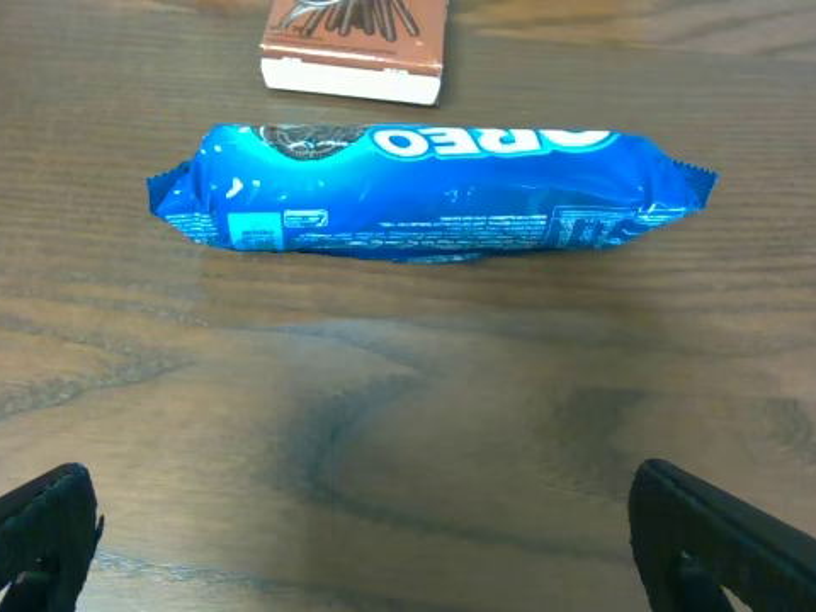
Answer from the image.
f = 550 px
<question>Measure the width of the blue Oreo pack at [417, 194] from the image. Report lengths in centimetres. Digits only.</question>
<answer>4.7</answer>
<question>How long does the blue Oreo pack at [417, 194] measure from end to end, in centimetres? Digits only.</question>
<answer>17.3</answer>
